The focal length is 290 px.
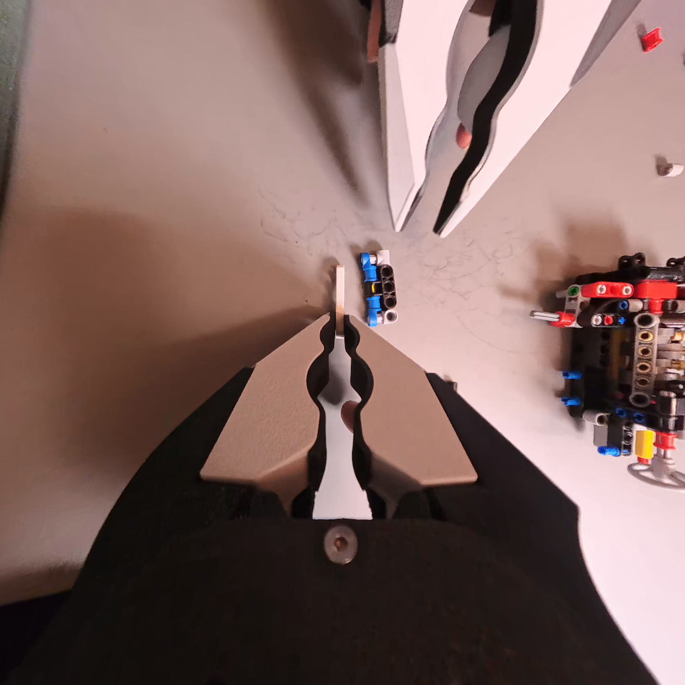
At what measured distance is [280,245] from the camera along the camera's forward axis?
0.495 feet

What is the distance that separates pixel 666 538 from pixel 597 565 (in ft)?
0.180

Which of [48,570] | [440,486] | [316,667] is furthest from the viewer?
[48,570]

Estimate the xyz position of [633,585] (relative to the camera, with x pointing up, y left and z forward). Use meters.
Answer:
(-0.160, -0.191, 0.189)

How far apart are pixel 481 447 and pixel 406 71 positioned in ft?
0.390

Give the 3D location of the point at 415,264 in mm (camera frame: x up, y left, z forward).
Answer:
(44, -41, 162)

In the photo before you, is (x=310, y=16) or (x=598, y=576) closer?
(x=310, y=16)

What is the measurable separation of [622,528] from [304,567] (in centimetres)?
25.0

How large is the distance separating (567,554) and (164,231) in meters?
0.182

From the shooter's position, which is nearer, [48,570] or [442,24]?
[442,24]

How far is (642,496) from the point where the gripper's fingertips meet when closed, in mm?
232

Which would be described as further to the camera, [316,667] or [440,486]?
[440,486]

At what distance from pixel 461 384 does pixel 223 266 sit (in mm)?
146

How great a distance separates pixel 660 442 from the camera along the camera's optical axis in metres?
0.135

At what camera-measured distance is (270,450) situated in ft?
0.228

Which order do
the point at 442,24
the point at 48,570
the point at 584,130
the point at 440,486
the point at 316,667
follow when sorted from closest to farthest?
the point at 316,667 → the point at 440,486 → the point at 442,24 → the point at 48,570 → the point at 584,130

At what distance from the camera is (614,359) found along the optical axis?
0.161 metres

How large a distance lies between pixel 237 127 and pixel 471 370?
0.595ft

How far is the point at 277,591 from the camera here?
0.044 metres

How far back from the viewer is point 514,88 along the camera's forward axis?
0.101 m

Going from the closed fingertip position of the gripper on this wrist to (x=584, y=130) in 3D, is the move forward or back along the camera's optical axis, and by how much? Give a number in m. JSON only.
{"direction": "forward", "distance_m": 0.023}

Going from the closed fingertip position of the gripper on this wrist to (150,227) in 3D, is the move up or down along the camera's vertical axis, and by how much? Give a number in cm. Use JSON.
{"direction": "up", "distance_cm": 4.2}

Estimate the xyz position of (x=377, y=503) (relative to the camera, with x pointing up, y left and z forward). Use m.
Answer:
(-0.089, -0.019, 0.160)

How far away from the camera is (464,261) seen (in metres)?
0.167

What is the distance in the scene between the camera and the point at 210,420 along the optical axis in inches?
3.04

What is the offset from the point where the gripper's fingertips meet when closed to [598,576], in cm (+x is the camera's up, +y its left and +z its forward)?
(-16.5, -16.5, 3.2)

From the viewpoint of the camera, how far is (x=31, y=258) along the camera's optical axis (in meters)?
0.133
